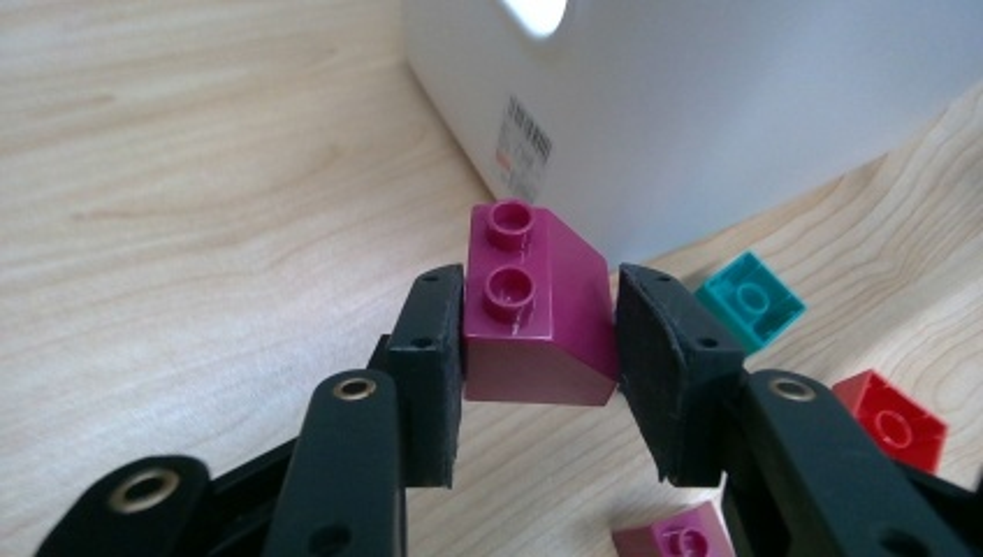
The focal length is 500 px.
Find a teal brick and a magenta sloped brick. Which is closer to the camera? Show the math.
Teal brick: at (750, 300), depth ~ 20.0 cm
Magenta sloped brick: at (536, 309), depth ~ 9.5 cm
Compare the depths: 9.5 < 20.0
Closer: magenta sloped brick
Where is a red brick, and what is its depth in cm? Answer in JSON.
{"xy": [893, 421], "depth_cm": 18.0}
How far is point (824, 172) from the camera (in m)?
0.234
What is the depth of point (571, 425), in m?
0.178
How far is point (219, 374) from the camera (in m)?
0.163
